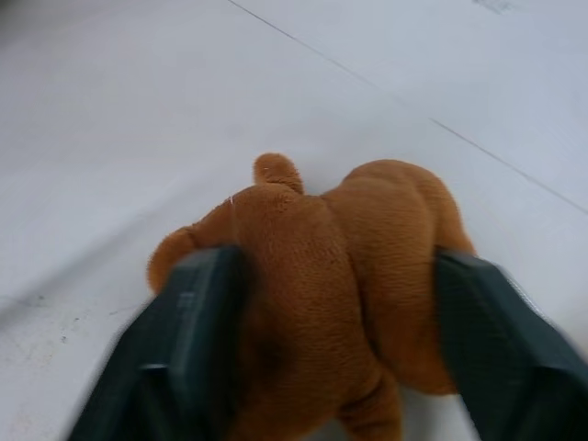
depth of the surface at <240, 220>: 9.9 centimetres
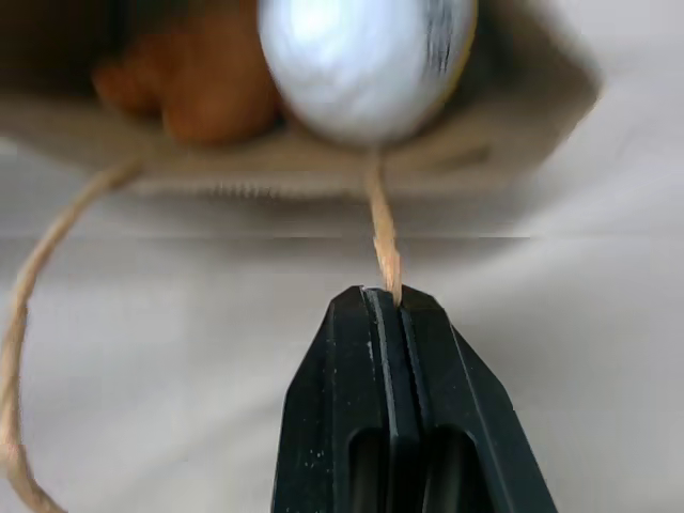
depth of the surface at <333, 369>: 6.2 centimetres
